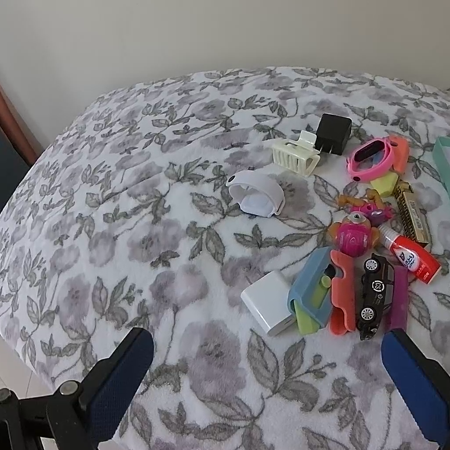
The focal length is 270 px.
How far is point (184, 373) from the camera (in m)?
0.218
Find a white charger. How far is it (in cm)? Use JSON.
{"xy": [265, 297], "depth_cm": 22.0}
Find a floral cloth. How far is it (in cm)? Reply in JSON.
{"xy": [124, 229], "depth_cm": 31.3}
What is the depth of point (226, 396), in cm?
20.5
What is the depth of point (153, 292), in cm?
26.3
